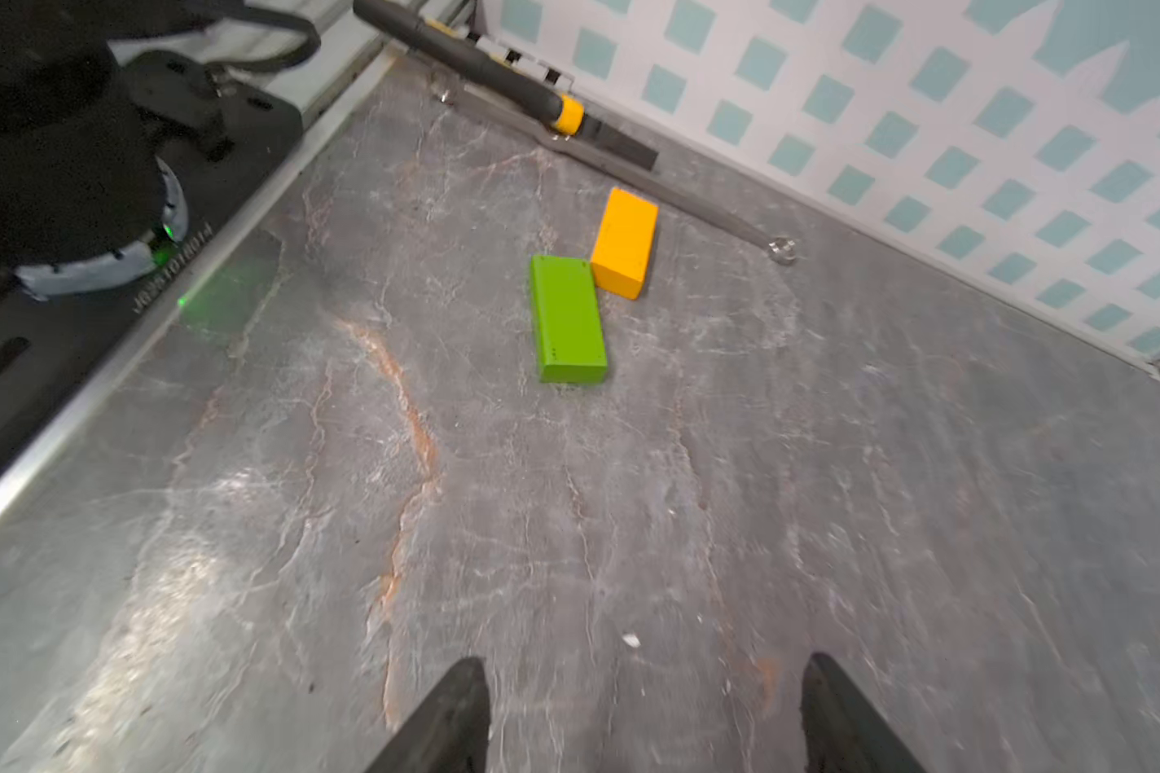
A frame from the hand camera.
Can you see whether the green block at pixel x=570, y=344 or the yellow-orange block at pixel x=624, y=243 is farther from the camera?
The yellow-orange block.
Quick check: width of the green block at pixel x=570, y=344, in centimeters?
Roughly 3 centimeters.
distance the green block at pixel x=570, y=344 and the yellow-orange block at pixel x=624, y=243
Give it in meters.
Roughly 0.07 meters.
